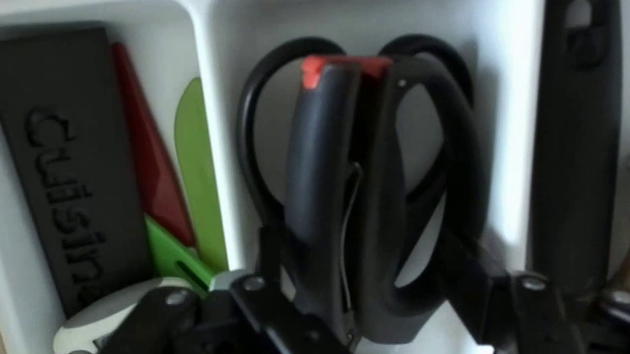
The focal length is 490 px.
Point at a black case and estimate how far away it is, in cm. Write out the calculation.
Location: (63, 160)
Edges: (38, 34), (125, 286)
Apparent span = sqrt((125 - 38)^2 + (286 - 34)^2) = 267 px
Physical span ≈ 10.4 cm
Depth = focal length * physical span / apparent span = 490 * 10.4 / 267 = 19.1 cm
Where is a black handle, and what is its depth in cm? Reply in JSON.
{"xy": [575, 133], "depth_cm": 16.5}
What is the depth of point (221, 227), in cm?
20.4
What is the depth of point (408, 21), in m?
0.169
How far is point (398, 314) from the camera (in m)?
0.171
